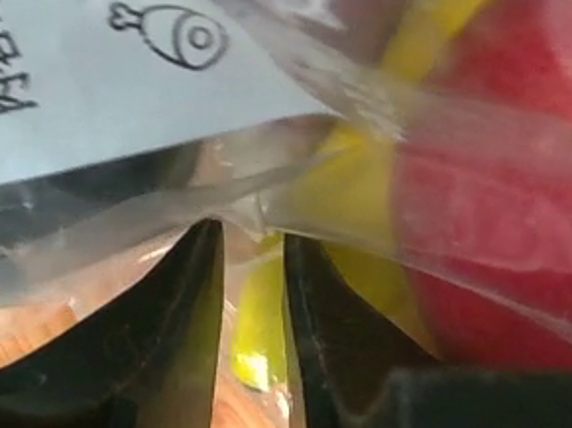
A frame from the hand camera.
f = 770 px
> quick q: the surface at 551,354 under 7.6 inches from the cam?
Yes
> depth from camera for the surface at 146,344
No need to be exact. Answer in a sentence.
It's 3 inches away.
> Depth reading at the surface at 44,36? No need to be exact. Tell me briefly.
Looks like 4 inches.
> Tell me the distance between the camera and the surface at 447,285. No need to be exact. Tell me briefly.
5 inches.
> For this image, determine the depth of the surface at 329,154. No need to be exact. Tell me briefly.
5 inches, roughly.
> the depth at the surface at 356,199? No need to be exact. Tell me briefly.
5 inches or so.
